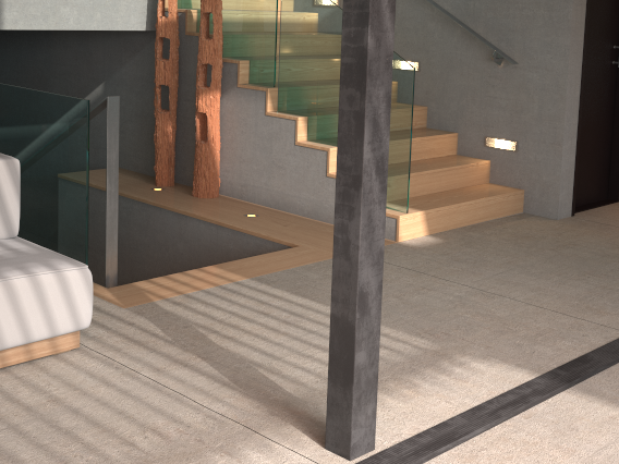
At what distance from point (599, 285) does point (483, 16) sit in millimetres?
2624

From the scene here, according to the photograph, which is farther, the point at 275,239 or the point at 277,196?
the point at 277,196

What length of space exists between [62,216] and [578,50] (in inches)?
148

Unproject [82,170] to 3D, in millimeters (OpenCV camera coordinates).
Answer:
(-1126, -312, 4889)

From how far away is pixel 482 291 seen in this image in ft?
17.1

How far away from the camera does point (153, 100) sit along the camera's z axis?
25.9ft

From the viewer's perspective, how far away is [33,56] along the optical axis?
919 centimetres

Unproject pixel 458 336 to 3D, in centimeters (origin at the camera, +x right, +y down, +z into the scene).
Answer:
(69, 48, 452)

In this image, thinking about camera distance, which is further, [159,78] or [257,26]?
[159,78]

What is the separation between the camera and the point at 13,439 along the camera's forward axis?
11.4 ft

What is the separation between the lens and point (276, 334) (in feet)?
14.7

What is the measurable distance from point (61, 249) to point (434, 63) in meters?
3.58

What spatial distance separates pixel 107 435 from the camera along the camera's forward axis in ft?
11.5

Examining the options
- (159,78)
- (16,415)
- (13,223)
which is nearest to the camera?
(16,415)

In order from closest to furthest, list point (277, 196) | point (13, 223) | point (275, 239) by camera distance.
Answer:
point (13, 223) < point (275, 239) < point (277, 196)

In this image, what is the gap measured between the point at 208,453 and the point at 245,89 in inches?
160

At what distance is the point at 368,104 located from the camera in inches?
120

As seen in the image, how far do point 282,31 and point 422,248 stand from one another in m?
1.94

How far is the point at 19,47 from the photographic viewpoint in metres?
9.36

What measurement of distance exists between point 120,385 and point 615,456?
6.17 ft

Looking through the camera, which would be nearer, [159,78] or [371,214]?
[371,214]

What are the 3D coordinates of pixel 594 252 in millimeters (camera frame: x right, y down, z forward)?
(1810, 132, 6062)

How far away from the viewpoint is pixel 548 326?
15.4ft
